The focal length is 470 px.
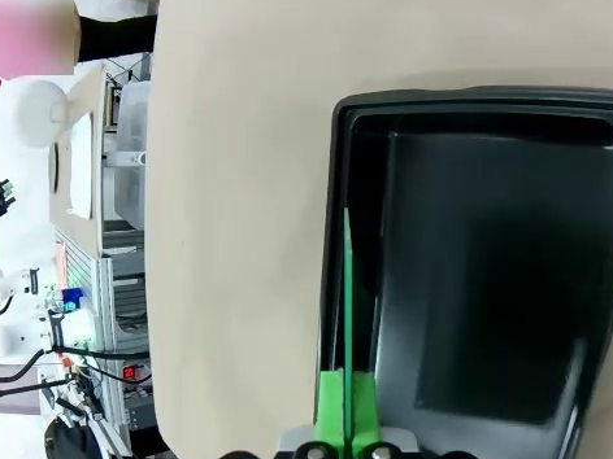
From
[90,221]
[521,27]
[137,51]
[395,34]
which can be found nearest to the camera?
[521,27]

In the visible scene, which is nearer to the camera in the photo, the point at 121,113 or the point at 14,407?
the point at 121,113

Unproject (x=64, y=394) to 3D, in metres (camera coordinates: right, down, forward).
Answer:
(-1.161, 0.748, 1.890)

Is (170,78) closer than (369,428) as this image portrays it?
No

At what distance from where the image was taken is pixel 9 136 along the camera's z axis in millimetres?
2332

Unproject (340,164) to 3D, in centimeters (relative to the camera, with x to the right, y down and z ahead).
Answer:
(1.6, -3.1, 21.8)

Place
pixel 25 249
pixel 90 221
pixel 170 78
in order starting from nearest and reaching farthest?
pixel 170 78 → pixel 90 221 → pixel 25 249

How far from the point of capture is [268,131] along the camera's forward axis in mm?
315

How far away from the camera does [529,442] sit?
0.551ft

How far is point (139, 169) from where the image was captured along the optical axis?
1.604 metres

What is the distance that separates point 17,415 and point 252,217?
2.786m

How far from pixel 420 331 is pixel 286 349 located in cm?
11.9

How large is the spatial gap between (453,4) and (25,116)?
1648mm

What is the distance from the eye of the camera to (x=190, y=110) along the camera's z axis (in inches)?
16.34

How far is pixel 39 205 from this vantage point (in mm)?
2481

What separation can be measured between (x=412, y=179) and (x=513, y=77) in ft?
0.228

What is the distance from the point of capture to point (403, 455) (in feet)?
0.330

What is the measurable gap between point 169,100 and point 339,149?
30.2 centimetres

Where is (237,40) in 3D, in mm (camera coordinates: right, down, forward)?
(-57, -151, 348)

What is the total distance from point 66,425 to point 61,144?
1.158 metres

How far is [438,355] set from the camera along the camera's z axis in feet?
0.686

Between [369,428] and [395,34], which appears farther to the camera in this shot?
[395,34]

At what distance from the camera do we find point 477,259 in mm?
192
